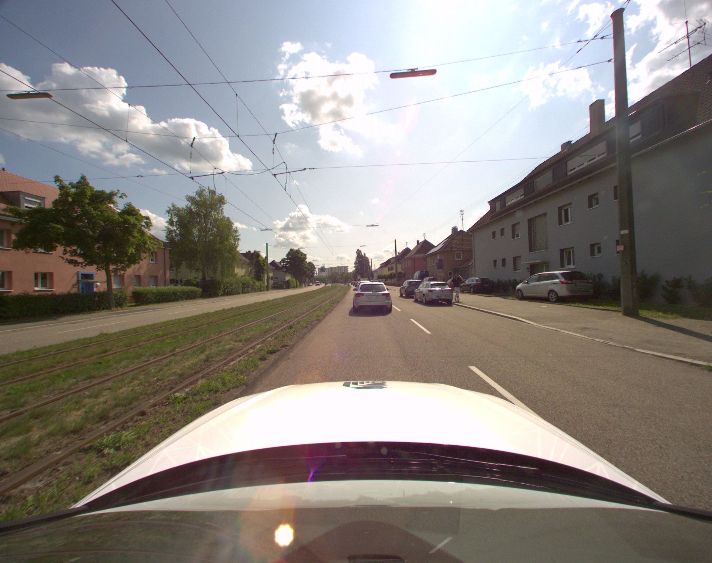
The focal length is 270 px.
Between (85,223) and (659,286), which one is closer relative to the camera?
(659,286)

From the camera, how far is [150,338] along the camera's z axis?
294 inches

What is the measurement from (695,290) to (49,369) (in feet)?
63.4

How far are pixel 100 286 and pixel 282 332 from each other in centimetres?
2778

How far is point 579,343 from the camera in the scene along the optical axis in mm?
6234

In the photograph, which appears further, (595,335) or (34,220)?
(34,220)

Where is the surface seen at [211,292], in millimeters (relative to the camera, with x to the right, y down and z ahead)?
(-20456, 1672, 36585)

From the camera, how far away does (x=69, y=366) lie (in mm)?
4784

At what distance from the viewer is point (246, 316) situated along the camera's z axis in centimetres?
1169

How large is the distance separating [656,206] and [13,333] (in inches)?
1140

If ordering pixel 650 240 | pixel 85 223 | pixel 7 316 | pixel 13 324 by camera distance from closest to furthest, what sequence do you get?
pixel 650 240 < pixel 13 324 < pixel 7 316 < pixel 85 223

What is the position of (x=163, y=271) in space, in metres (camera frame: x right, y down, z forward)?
(-24.28, -1.07, 32.81)

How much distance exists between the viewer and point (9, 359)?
18.7ft

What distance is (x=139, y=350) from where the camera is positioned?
5.99m

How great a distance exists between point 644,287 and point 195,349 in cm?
1761

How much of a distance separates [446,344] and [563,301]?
11685mm

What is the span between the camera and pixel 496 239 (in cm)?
2533

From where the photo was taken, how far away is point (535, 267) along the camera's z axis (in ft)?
67.4

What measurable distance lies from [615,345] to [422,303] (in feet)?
38.7

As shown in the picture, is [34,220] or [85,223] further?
[85,223]

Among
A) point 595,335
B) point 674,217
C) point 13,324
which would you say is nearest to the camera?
point 595,335

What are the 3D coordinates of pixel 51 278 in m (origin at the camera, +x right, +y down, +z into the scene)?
(-24.35, -0.13, 20.94)

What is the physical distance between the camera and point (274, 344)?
5881 millimetres
